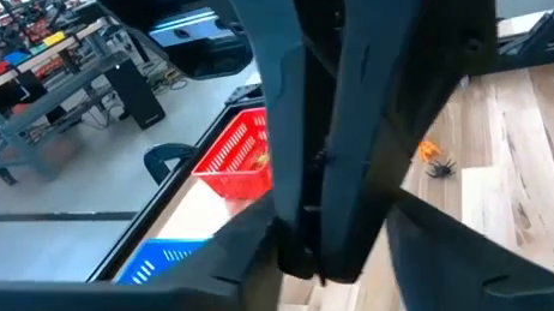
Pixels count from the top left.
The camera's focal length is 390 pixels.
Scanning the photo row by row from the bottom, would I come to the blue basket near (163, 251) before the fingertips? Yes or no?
Yes.
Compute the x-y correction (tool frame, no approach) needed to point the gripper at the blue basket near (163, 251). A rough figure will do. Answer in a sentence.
163 millimeters left and 198 millimeters down should do it.
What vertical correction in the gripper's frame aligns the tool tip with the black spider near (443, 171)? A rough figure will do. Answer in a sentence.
In the gripper frame, the vertical correction needed to align with the black spider near (443, 171) is 124 millimeters down.
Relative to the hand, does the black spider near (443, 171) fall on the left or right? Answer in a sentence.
The answer is right.
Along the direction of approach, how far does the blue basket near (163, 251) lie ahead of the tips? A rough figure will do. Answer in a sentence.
I'd say 252 millimeters.
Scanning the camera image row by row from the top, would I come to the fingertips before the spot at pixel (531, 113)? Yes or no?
No.
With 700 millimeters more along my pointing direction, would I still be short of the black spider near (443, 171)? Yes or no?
No.
